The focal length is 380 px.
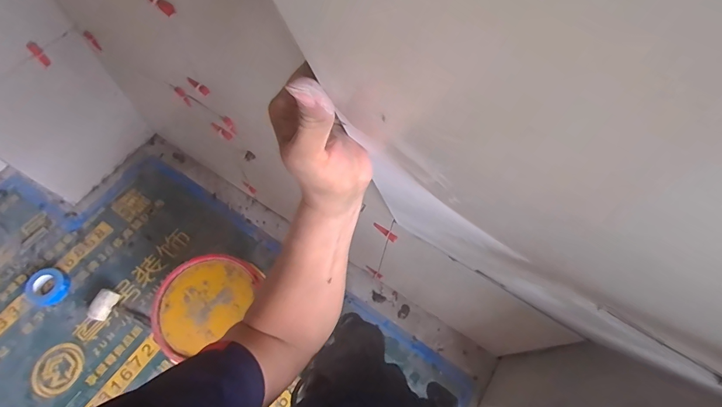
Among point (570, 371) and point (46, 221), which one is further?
point (46, 221)

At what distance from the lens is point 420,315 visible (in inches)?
57.77

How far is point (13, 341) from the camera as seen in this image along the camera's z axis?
1304mm

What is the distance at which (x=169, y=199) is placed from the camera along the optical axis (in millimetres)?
1596

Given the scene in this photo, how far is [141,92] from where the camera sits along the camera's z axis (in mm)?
1591

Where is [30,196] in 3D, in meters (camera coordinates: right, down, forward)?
(-1.378, -0.030, 1.570)

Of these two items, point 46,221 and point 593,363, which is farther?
point 46,221

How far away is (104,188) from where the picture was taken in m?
1.652

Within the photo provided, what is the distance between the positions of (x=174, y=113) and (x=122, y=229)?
573 millimetres

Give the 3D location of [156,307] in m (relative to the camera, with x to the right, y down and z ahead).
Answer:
(-0.586, 0.299, 1.078)

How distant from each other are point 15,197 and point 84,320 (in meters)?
0.641

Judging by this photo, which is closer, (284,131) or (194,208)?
(284,131)

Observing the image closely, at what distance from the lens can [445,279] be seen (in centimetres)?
140.3

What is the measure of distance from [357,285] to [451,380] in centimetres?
48.4

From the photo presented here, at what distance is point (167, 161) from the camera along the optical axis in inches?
69.48

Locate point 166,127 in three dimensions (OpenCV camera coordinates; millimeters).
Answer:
(-909, -353, 1757)

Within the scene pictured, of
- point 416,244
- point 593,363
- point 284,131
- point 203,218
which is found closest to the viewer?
point 284,131

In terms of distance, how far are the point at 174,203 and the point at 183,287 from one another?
1.961ft

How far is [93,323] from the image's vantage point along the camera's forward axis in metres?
1.351

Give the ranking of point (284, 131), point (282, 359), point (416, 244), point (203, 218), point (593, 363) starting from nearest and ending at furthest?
point (284, 131) < point (282, 359) < point (593, 363) < point (416, 244) < point (203, 218)

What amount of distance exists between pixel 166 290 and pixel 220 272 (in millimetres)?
156

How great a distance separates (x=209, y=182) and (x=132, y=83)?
20.00 inches

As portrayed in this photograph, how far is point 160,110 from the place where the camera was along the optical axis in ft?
5.552
